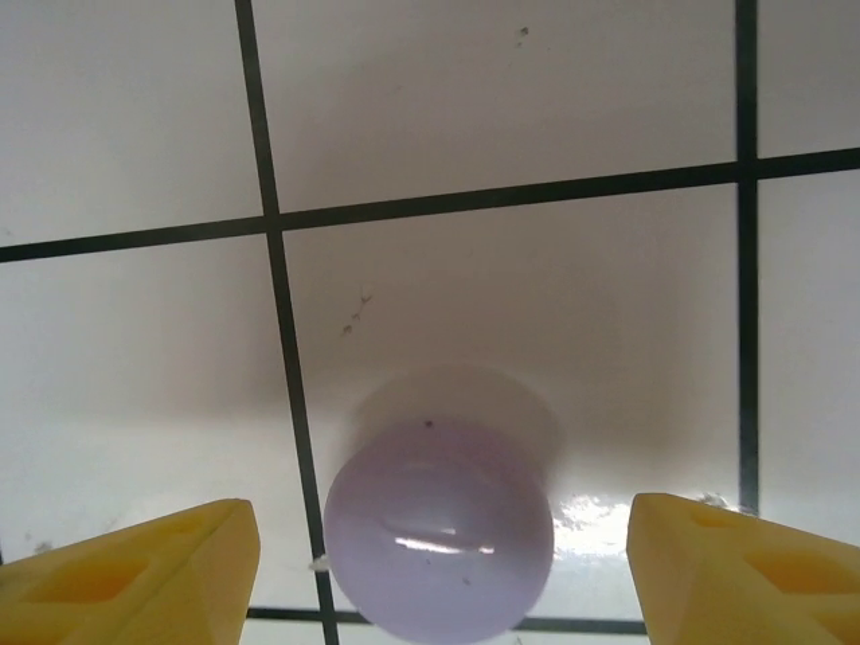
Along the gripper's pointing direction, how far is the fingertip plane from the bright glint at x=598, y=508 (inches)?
0.8 in

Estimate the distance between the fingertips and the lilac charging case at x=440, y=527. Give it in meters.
0.015 m

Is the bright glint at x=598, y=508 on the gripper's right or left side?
right

